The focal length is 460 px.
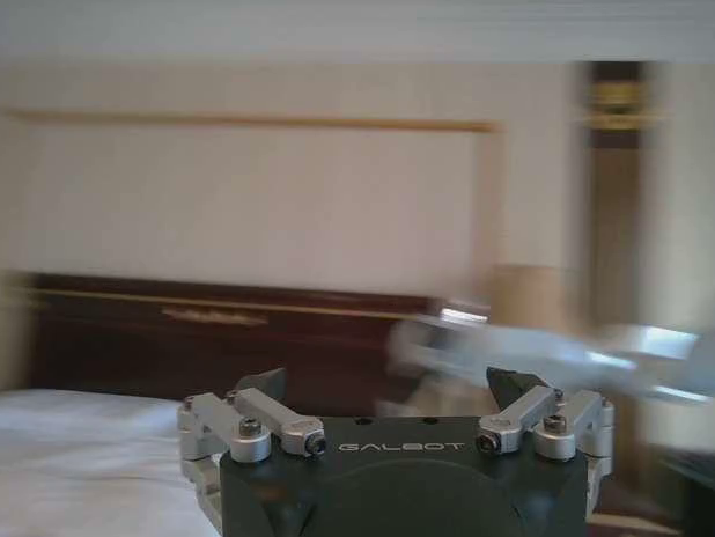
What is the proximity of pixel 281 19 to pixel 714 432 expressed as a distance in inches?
94.73

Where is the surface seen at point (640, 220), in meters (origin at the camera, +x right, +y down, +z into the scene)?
(1.091, -0.185, 1.735)

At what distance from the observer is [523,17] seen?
1.879 metres

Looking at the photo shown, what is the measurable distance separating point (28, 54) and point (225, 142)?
1.118 meters

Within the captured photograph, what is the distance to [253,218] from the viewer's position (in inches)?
77.58

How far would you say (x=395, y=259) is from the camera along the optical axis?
1.873m

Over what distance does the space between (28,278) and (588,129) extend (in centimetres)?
246.3

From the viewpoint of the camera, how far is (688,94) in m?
1.780

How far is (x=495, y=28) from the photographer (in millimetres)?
1897

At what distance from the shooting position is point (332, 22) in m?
2.002

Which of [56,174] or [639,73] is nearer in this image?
[639,73]

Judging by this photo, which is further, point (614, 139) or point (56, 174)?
point (56, 174)

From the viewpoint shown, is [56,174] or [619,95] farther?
[56,174]

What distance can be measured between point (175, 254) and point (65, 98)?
3.107 feet

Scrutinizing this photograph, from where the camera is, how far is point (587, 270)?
173.0 centimetres

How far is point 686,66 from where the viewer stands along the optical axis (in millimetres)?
1789

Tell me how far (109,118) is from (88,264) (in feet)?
2.248

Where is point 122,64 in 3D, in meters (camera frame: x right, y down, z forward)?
(-1.106, -0.959, 2.148)

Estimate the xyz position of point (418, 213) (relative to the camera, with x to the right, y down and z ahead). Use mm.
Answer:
(250, -226, 1879)

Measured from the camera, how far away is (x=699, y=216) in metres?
1.725

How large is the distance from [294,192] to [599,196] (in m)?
1.232
